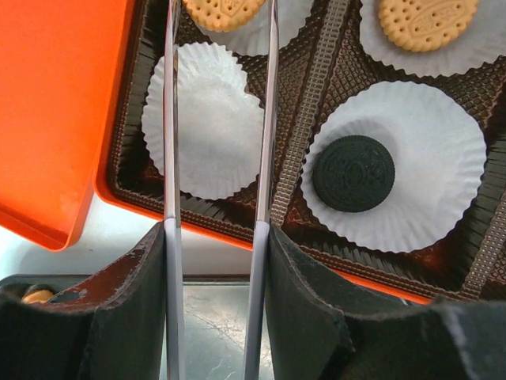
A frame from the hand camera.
Input: Which half of the photo, left or right, would you crop off to keep the round orange cookie seen at x=424, y=24?
[a] left [b] right
Output: [a]
Input: Want the orange lid farther from the image centre? Push it from which side, right or left?
[a] left [b] right
Output: [b]
Input: To slide the dark cookie seen at x=354, y=166 away from the centre of the photo, which side of it should I push, right or left?
[a] right [b] left
Output: [b]
Input: If a push sent the round orange cookie seen at x=424, y=24 sliding toward the orange lid, which direction would it head from the camera's viewpoint, left or right?
[a] right [b] left
Output: [b]
Input: By the rule that equal-sized things look smaller with distance, which of two equal-sized objects at these positions would seem largest, the round orange cookie seen at x=424, y=24 or the orange lid?
[a] the orange lid [b] the round orange cookie
Output: [b]
